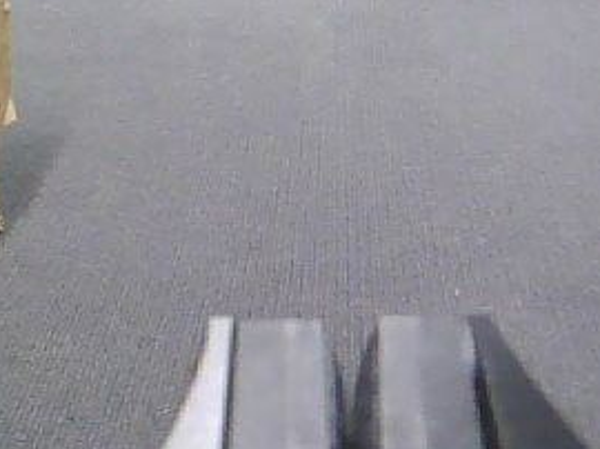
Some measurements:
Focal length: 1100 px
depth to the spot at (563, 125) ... 62cm
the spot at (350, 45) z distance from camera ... 75cm
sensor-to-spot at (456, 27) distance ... 79cm
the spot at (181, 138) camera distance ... 59cm
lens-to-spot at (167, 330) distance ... 42cm
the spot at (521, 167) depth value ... 56cm
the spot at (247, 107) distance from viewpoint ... 63cm
